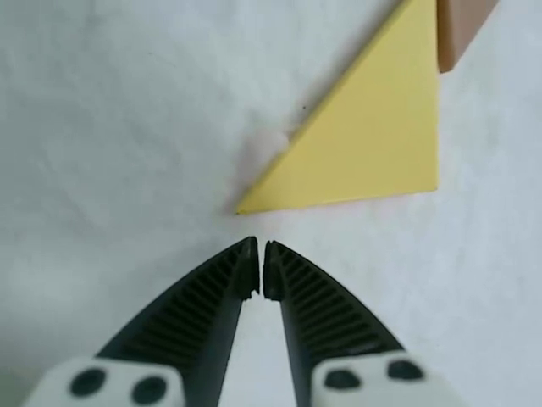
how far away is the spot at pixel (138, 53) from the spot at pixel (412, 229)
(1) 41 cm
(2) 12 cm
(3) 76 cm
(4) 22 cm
2

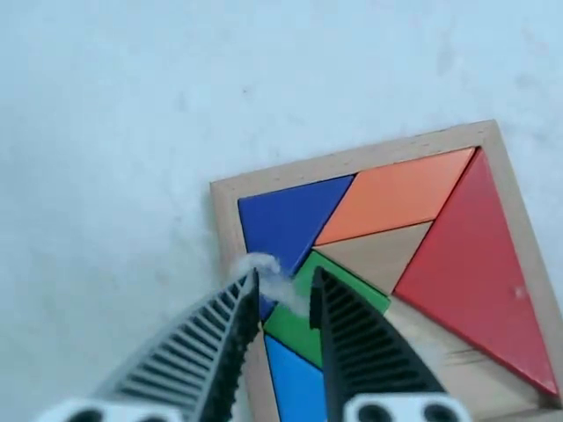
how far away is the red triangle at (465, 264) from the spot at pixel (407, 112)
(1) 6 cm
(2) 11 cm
1

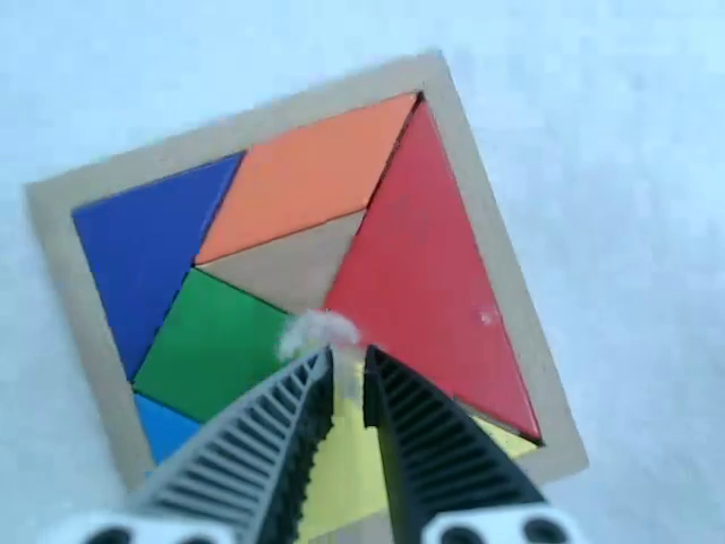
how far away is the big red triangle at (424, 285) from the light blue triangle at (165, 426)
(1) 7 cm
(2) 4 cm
1

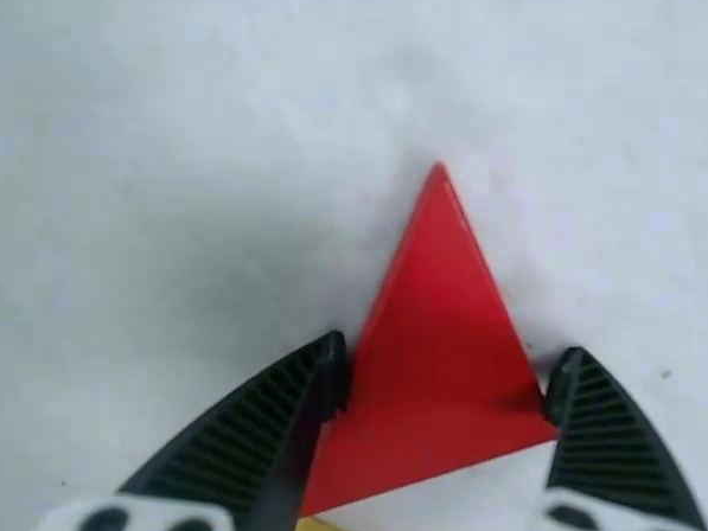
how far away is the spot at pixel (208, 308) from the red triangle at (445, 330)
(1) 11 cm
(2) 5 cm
2

